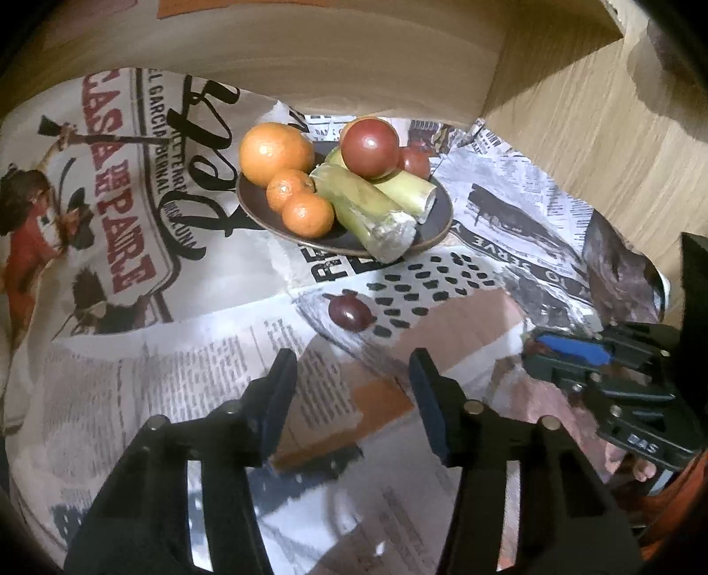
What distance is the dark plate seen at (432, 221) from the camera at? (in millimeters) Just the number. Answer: 219
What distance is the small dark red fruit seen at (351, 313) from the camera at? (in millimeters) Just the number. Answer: 149
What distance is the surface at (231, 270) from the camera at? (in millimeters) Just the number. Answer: 172
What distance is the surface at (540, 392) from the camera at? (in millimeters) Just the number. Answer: 134
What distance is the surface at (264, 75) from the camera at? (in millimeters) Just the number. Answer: 249
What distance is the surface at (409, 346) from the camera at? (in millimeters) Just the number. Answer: 153
